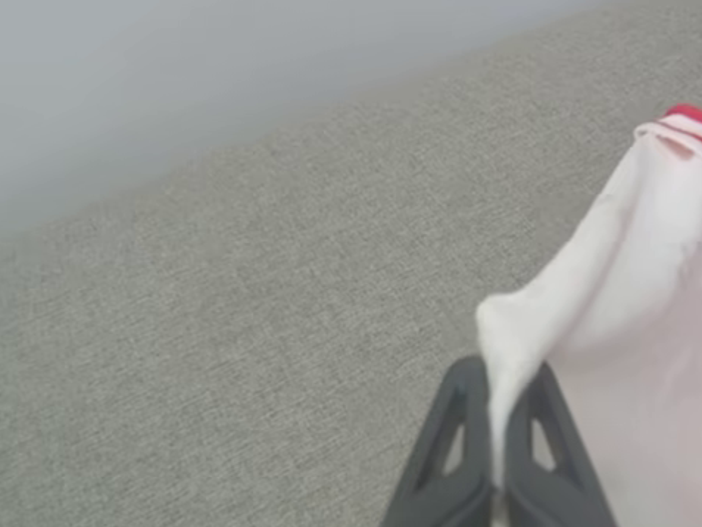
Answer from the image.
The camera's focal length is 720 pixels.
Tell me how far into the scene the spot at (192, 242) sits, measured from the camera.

roughly 35.7 centimetres

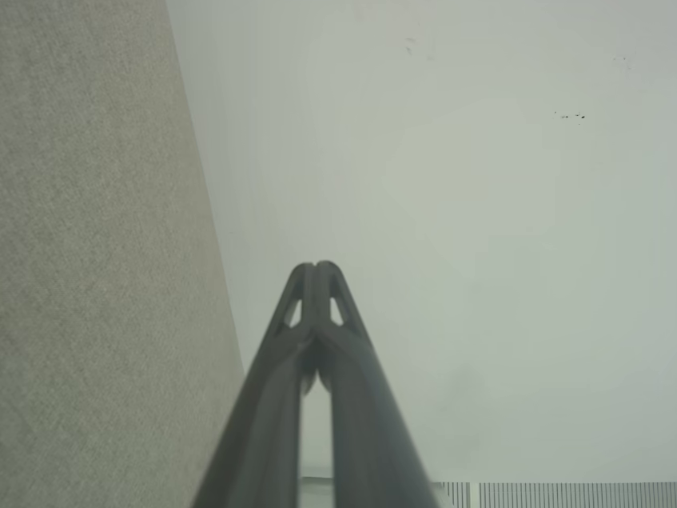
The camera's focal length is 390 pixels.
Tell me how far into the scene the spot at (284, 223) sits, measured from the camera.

roughly 68.4 centimetres

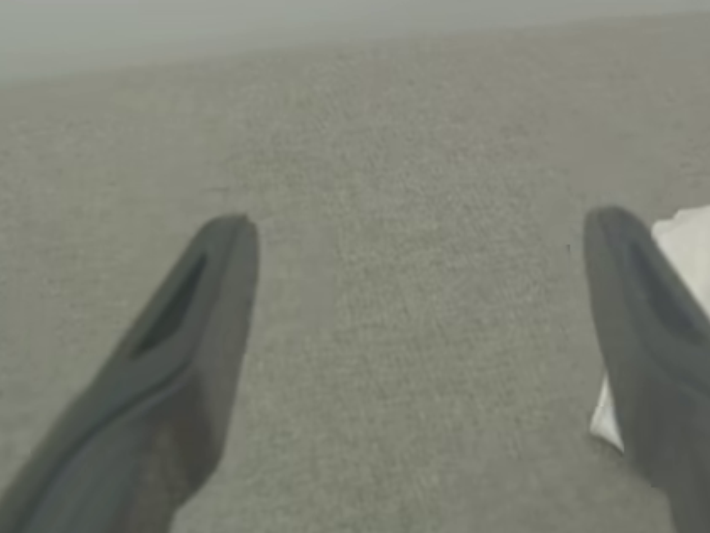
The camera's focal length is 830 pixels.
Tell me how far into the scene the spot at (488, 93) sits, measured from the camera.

roughly 36.9 centimetres

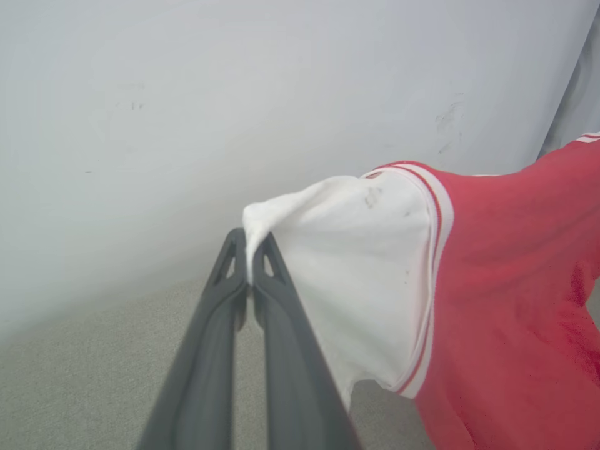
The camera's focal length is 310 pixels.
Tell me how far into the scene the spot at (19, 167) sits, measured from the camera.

roughly 41.5 centimetres

